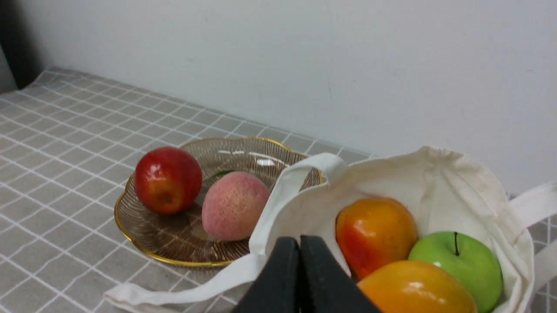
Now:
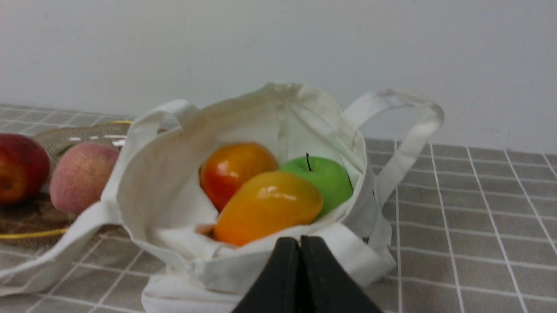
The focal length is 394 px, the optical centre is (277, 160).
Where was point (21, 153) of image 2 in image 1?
[183, 172]
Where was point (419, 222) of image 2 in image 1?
out of view
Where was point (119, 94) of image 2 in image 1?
[260, 107]
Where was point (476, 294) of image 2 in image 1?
out of view
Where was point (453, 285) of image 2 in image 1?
out of view
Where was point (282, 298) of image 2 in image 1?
on the gripper
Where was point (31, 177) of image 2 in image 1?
[188, 193]
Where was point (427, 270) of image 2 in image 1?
out of view
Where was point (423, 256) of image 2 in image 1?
out of view
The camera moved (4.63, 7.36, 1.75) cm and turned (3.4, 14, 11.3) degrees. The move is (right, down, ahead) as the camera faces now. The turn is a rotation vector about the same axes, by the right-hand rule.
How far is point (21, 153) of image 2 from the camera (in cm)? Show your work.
In image 1: (183, 172)
Lens distortion: small
Corrected for the turn = (183, 172) rotated by (-3.4, -14, -11.3) degrees = (80, 228)
Shift in y = 228 - 153 = 75 px
Pixels from centre = 228 - 160 = 68 px
Depth = (focal length × move down - pixels from centre × move ahead) / shift = (394 × 7.36 - 68 × 1.75) / 75 = (2899.84 - 119) / 75 = 2780.84 / 75 = 37.1 cm
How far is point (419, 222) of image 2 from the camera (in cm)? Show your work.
In image 1: out of view, so can't triangulate
Estimated depth ≈ 37.8 cm
